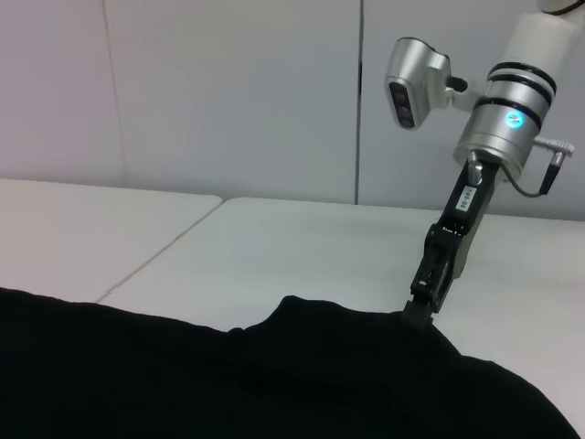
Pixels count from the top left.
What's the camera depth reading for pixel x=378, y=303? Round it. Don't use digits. fifty-four centimetres
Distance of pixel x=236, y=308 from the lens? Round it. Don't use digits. fifty-three centimetres
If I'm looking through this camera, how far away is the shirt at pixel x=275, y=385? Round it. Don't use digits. forty-one centimetres
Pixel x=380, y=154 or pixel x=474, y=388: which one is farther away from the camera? pixel x=380, y=154
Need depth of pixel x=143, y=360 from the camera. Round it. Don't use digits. forty-four centimetres
